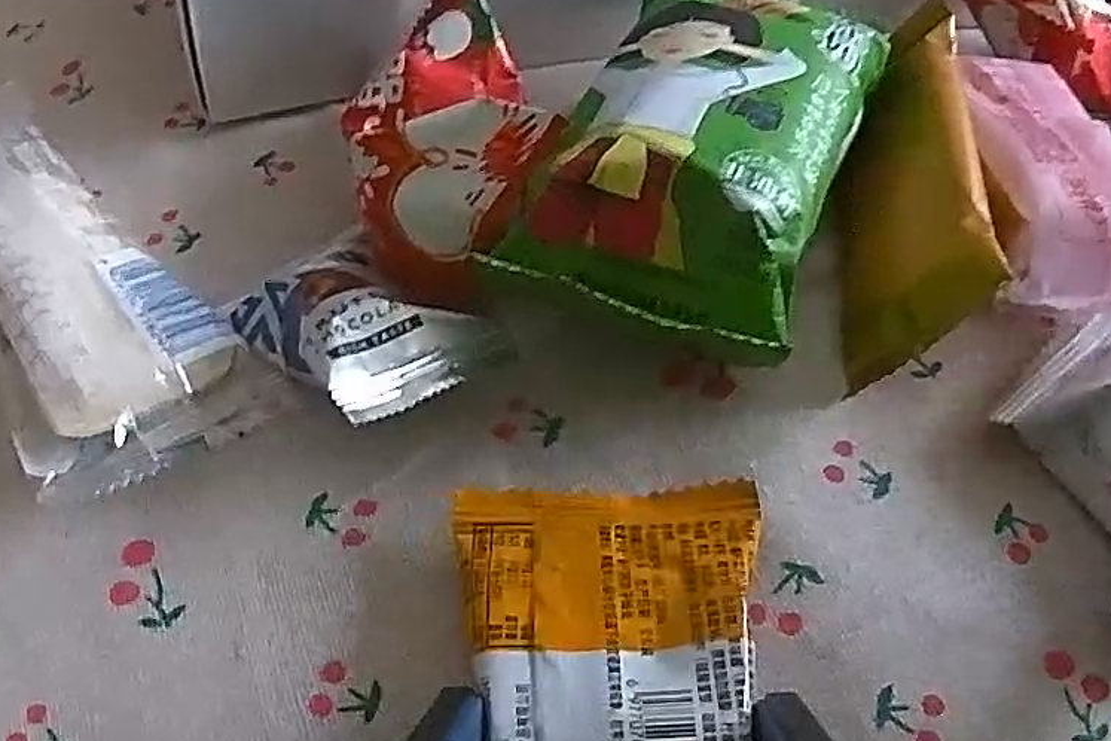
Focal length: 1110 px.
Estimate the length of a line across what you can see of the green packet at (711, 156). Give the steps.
True span ≈ 4.7 cm
Opposite edges: (577, 107), (825, 198)
Span in pixels = sqrt((825 - 577)^2 + (198 - 107)^2) = 264 px
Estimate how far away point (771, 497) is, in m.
0.194
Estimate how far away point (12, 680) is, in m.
0.166
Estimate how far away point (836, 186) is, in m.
0.234
